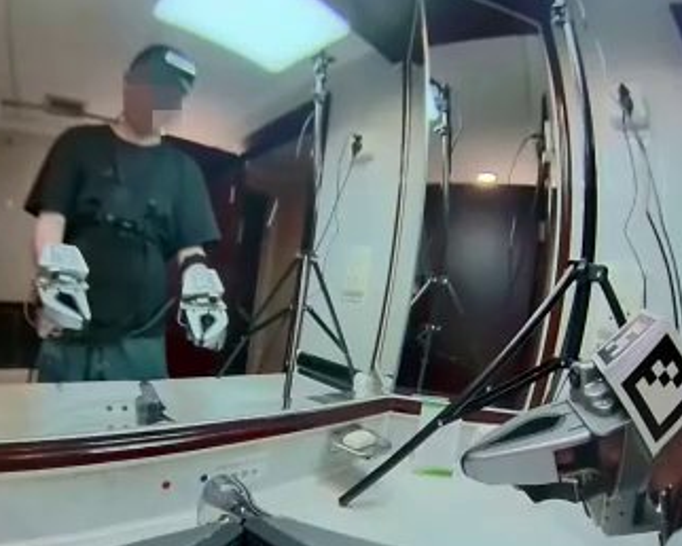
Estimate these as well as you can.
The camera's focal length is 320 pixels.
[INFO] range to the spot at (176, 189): 87.9 cm
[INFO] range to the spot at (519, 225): 94.1 cm
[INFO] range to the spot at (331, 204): 122.4 cm
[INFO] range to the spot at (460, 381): 92.3 cm
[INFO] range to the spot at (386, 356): 99.7 cm
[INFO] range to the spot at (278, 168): 187.7 cm
